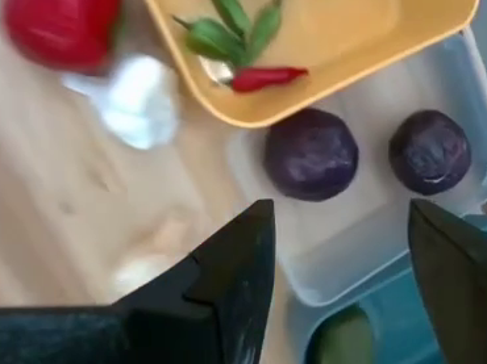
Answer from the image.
Quick one: left or right to line the gripper up with the thin red chili?
Answer:
left
Locate the yellow basket at 367,15 first; is the thin red chili on its left or right side in the image?
Answer:
left
For the yellow basket at 367,15 to reach the thin red chili, which vertical direction in the image does it need to move?
Answer:
down
Would advancing the gripper 10 cm along its pointing direction carry the fingertips beyond the point level with the thin red chili?
Answer:
Nope
